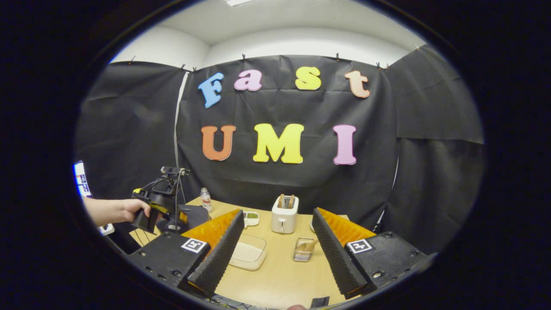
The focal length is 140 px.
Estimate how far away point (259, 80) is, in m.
0.97
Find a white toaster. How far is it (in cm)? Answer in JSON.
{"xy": [284, 215], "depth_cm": 60.6}
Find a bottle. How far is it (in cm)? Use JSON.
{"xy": [205, 196], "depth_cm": 77.0}
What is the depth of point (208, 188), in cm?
105.2
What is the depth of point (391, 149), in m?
0.79
